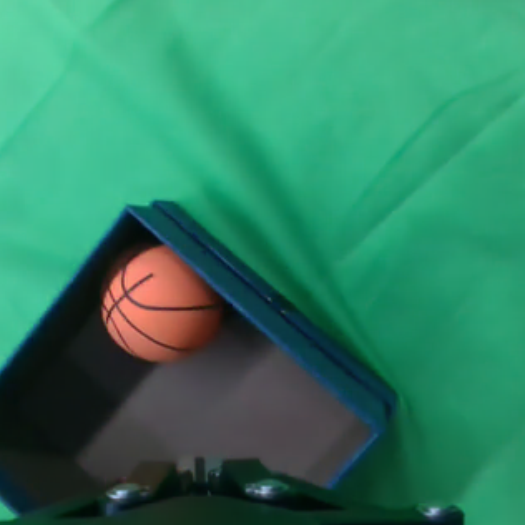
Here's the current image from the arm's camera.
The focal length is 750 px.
To pick up the basketball, how wide is it across? Reply in plain English.
Answer:
I'd estimate 52 mm.
The box seen at (85,411) and the basketball seen at (163,309): distance? Reply in plain English.
Answer:
That's roughly 108 mm.
Find the distance between the box and the camera. Reply in plain English.
Answer:
About 419 mm.
